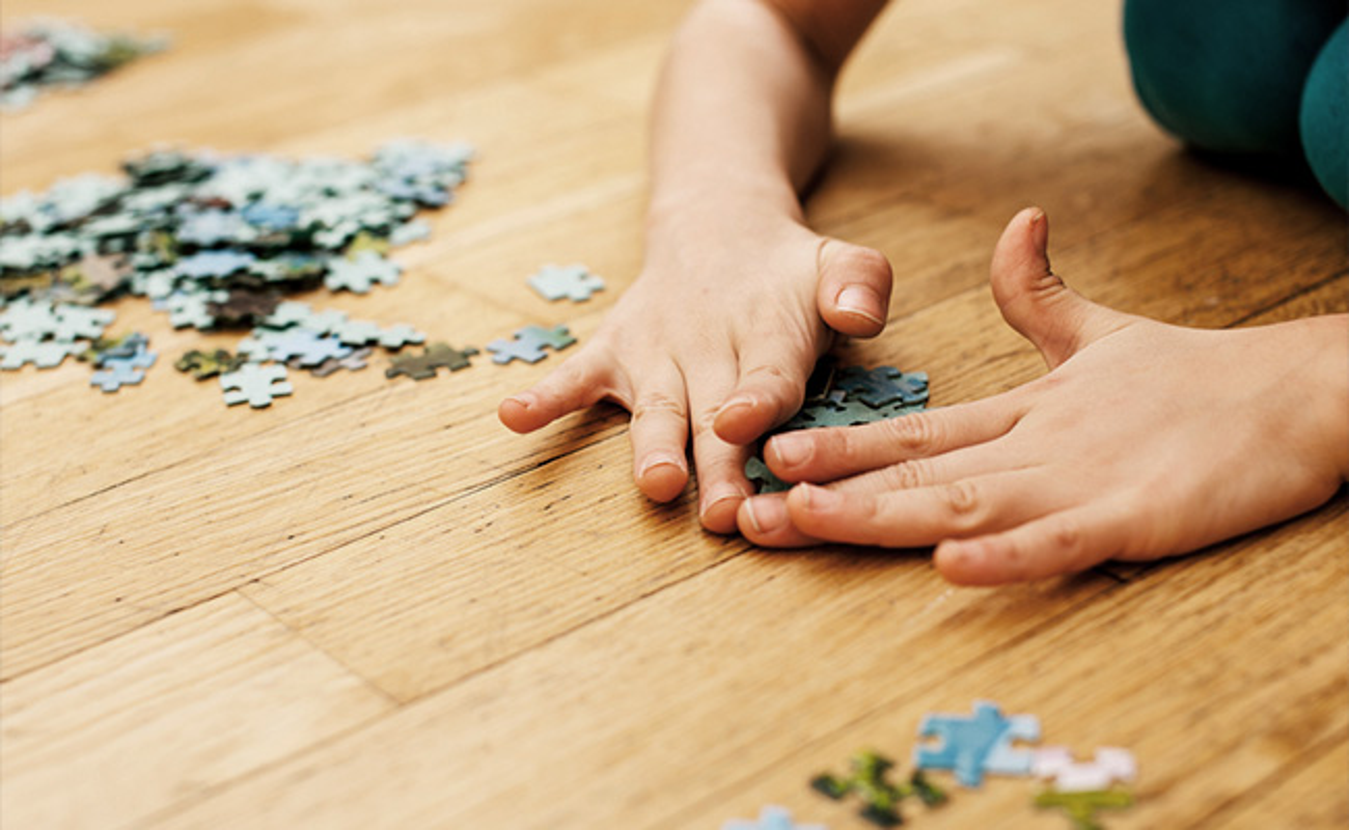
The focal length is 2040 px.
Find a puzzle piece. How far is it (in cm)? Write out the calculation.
Pixel: (978, 743)
Opposite edges: (914, 750), (1038, 739)
Apparent size = sqrt((1038 - 914)^2 + (750 - 739)^2) = 124 px
Physical size: about 2.6 cm
Depth = focal length * physical size / apparent size = 2040 * 2.6 / 124 = 42.8 cm
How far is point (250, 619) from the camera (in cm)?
47.6
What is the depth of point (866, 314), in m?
0.51
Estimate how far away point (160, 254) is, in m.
0.63
